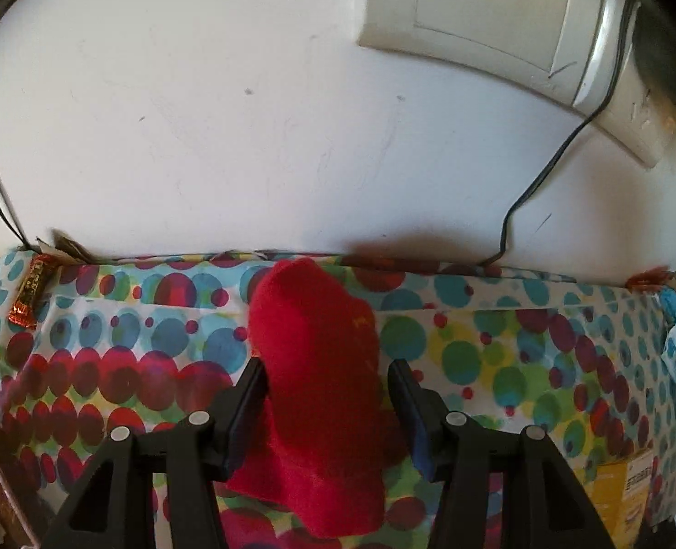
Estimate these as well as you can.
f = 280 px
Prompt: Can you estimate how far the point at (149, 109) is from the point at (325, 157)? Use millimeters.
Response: 77 millimeters

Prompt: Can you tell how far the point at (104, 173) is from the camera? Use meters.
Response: 0.100 meters

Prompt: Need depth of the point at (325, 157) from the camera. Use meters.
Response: 0.106 meters

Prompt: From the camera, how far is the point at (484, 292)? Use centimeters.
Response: 15.3 centimeters

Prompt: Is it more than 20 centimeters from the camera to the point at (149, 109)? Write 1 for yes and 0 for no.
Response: 0

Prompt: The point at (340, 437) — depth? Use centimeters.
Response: 8.5 centimeters

